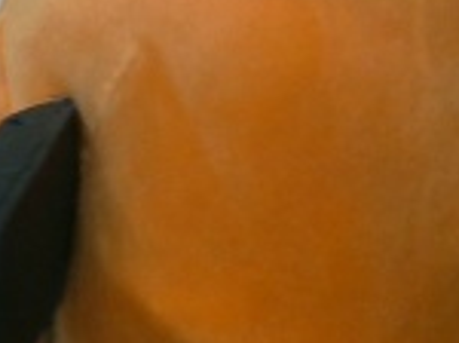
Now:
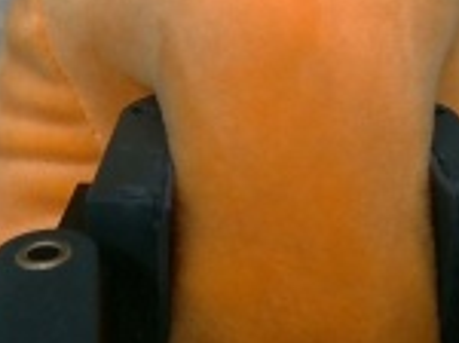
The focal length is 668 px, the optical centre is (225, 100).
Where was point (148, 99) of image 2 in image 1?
moved
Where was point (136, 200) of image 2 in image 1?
on the gripper
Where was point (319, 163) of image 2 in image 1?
moved
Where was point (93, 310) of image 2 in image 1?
on the gripper
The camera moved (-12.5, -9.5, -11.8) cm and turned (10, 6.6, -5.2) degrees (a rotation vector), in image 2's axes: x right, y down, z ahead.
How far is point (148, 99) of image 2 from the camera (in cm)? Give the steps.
In image 1: it moved, so can't triangulate
Depth ≈ 9.8 cm
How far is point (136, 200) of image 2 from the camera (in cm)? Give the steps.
In image 1: it moves with the camera, so can't triangulate
Depth ≈ 7.3 cm
